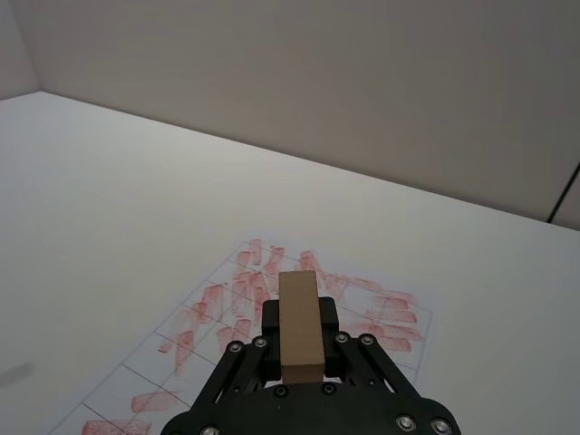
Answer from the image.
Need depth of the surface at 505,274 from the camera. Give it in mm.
348 mm
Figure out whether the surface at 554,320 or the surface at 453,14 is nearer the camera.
The surface at 554,320
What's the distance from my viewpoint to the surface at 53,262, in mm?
341 mm
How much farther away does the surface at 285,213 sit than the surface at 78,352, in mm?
154 mm
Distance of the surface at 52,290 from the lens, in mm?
312 mm
